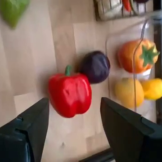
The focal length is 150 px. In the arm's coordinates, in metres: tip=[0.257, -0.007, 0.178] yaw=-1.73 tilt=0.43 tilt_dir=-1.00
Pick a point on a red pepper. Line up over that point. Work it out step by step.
Red pepper: at (69, 94)
Going straight down, the gripper lands at: (36, 84)
Error right in the image ≈ 0.043 m
Error up in the image ≈ -0.012 m
Image right, in the arm's axes = (cos(yaw), sin(yaw)) = (cos(-1.73), sin(-1.73)) = (-0.159, -0.987)
Image up, in the arm's axes = (-sin(yaw), cos(yaw)) = (0.987, -0.159)
Move = error right × image right + error up × image up = 0.043 × (-0.159, -0.987) + (-0.012) × (0.987, -0.159) = (-0.019, -0.041) m
Target = tip + move = (0.257, -0.007) + (-0.019, -0.041) = (0.238, -0.048) m
Length of the move = √((-0.019)² + (-0.041)²) = 0.045 m
Lined up before the move (within 0.02 m)? 0.045 ≥ 0.02, so no
